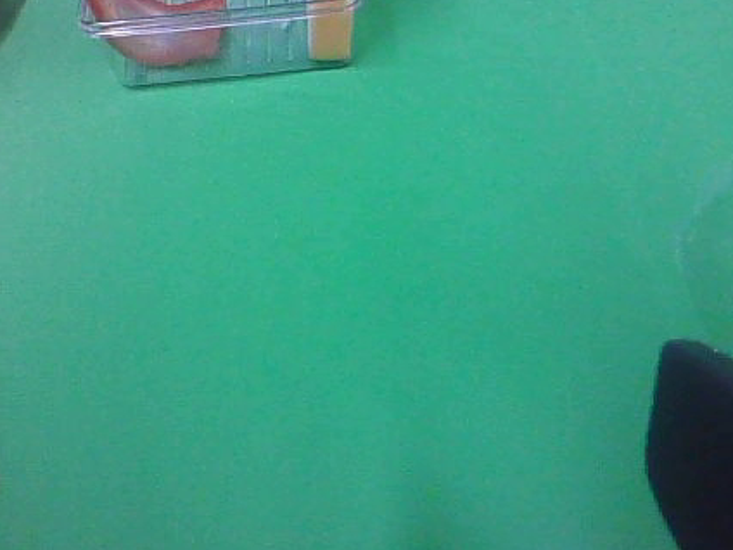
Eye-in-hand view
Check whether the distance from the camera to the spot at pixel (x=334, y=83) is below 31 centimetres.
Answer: No.
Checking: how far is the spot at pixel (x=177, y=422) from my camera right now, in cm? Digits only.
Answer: 34.1
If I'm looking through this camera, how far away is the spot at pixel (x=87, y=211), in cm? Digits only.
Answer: 38.9
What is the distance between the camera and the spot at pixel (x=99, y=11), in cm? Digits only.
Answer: 38.5
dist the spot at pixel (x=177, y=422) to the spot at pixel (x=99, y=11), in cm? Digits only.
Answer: 19.1
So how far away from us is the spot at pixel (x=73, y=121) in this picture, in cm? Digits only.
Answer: 41.4
